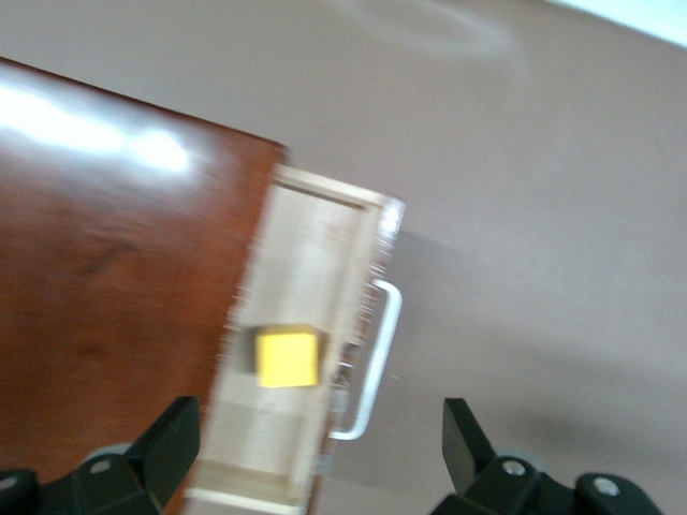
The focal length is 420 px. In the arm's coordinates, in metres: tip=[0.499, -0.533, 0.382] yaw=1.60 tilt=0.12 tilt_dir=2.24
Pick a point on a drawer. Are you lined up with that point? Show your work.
Drawer: at (310, 310)
Spot straight below the gripper: (312, 317)
Error right in the image ≈ -0.002 m
Error up in the image ≈ 0.007 m
Image right, in the arm's axes = (cos(yaw), sin(yaw)) = (cos(1.60), sin(1.60)) = (-0.029, 1.000)
Image up, in the arm's axes = (-sin(yaw), cos(yaw)) = (-1.000, -0.029)
Move = error right × image right + error up × image up = -0.002 × (-0.029, 1.000) + 0.007 × (-1.000, -0.029) = (-0.007, -0.002) m
Goal = tip + move = (0.499, -0.533) + (-0.007, -0.002) = (0.492, -0.535) m
Length of the move = √((-0.007)² + (-0.002)²) = 0.007 m
Lined up (within 0.02 m)? 0.007 < 0.02, so yes
